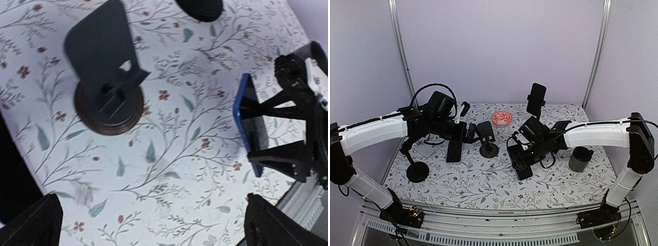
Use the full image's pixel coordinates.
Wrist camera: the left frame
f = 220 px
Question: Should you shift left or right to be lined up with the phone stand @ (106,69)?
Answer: left

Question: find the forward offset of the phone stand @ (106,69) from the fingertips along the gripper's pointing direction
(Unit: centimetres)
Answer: 12.6

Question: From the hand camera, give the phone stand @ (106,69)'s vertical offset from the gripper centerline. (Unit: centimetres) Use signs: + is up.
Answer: +2.7

